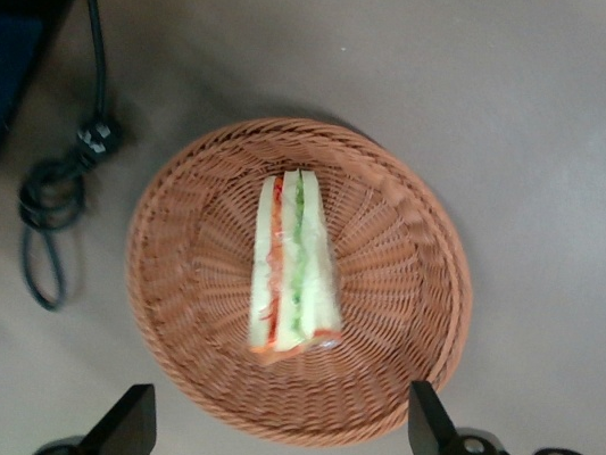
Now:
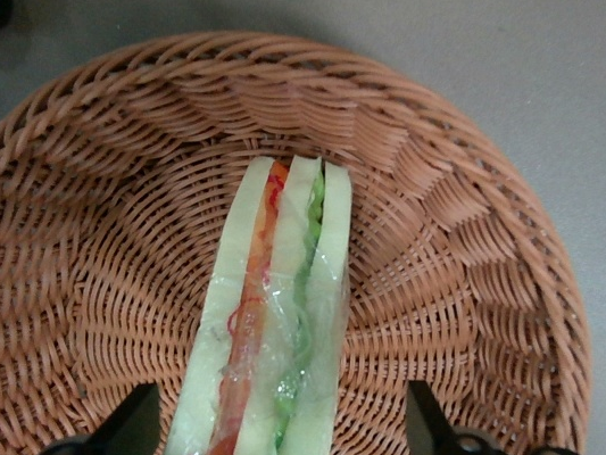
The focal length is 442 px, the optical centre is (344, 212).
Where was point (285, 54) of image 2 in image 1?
[262, 126]
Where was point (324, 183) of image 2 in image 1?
[302, 182]
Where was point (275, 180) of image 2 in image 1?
[277, 187]
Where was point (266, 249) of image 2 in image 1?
[278, 222]
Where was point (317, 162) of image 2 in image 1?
[297, 171]
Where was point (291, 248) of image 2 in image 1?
[289, 218]
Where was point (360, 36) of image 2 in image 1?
[305, 97]
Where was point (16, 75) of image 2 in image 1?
[136, 166]
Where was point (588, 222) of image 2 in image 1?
[461, 164]
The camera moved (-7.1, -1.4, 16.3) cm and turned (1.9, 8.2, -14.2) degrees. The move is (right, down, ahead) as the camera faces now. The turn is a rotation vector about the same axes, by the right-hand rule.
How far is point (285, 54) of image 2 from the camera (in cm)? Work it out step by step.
Match in image 1: (262, 126)
Lens distortion: small
Without the rotation = (262, 126) rotated by (-1.9, -8.2, 14.2) degrees = (219, 112)
Parallax in x = 219 − 285 = -66 px
Pixels from centre = 219 − 344 = -125 px
Depth = (focal length × move right − pixels from centre × move ahead) / parallax = (442 × (-7.1) − (-125) × 16.3) / (-66) = (-3138.2 − (-2037.5)) / (-66) = -1100.7 / (-66) = 16.7 cm
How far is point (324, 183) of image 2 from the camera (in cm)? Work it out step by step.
Match in image 1: (302, 182)
Lens distortion: small
Without the rotation = (302, 182) rotated by (-1.9, -8.2, 14.2) degrees = (245, 179)
Parallax in x = 245 − 324 = -79 px
Pixels from centre = 245 − 344 = -99 px
Depth = (focal length × move right − pixels from centre × move ahead) / parallax = (442 × (-7.1) − (-99) × 16.3) / (-79) = (-3138.2 − (-1613.7)) / (-79) = -1524.5 / (-79) = 19.3 cm
